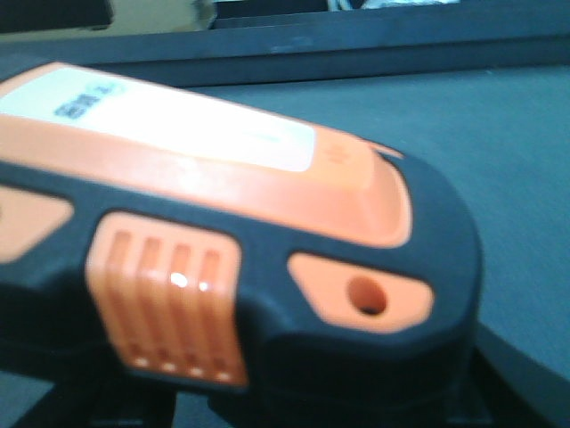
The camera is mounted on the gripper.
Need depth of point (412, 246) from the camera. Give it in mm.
approximately 65 mm

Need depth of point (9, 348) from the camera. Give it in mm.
approximately 62 mm

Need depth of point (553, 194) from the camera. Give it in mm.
approximately 378 mm

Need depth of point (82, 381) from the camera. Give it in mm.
approximately 72 mm

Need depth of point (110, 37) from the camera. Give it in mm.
approximately 606 mm

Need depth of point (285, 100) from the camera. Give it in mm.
approximately 603 mm

